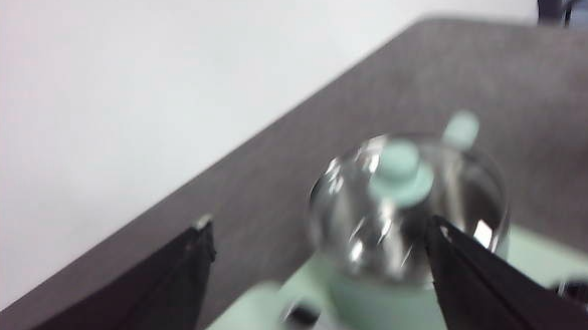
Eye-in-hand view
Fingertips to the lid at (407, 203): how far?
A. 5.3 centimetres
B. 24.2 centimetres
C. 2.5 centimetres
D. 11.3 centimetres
B. 24.2 centimetres
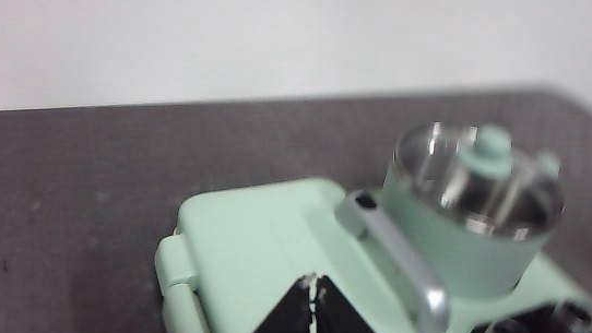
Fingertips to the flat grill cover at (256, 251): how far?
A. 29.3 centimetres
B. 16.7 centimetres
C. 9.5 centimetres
A. 29.3 centimetres
